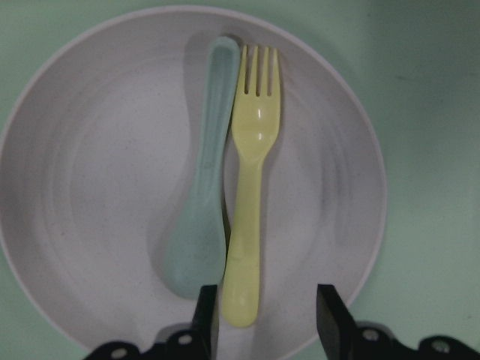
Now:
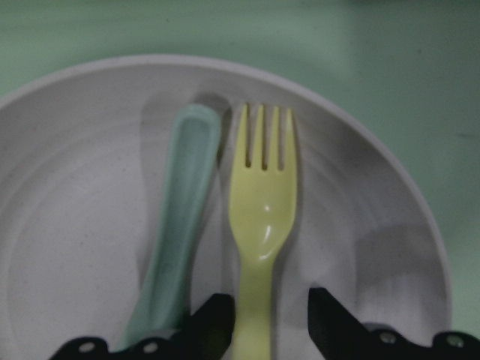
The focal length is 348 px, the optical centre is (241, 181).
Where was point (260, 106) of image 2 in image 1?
[256, 47]
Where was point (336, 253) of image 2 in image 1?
[308, 162]
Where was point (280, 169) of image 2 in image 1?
[269, 95]
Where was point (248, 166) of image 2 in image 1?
[246, 92]
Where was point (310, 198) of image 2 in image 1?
[290, 120]
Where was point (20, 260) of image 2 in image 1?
[81, 159]
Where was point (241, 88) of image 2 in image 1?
[245, 33]
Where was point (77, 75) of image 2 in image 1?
[138, 18]
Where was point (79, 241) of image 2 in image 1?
[125, 146]
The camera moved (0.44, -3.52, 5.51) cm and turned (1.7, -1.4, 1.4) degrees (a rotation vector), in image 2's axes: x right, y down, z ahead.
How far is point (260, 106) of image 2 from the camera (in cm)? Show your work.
Match in image 1: (256, 47)
Lens distortion: small
Without the rotation = (256, 47) rotated by (-1.7, 1.4, -1.4) degrees = (261, 58)
Disparity in y = 58 - 106 = -48 px
Pixels from centre = 58 - 181 = -123 px
Depth = (focal length * move down - pixels from centre * move ahead) / disparity = (348 * (-3.52) - (-123) * 5.51) / (-48) = (-1224.96 - (-677.73)) / (-48) = -547.23 / (-48) = 11.4 cm
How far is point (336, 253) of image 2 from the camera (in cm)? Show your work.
Match in image 1: (308, 162)
Lens distortion: small
Without the rotation = (308, 162) rotated by (-1.7, 1.4, -1.4) degrees = (316, 171)
Disparity in y = 171 - 253 = -82 px
Pixels from centre = 171 - 181 = -10 px
Depth = (focal length * move down - pixels from centre * move ahead) / disparity = (348 * (-3.52) - (-10) * 5.51) / (-82) = (-1224.96 - (-55.1)) / (-82) = -1169.86 / (-82) = 14.3 cm
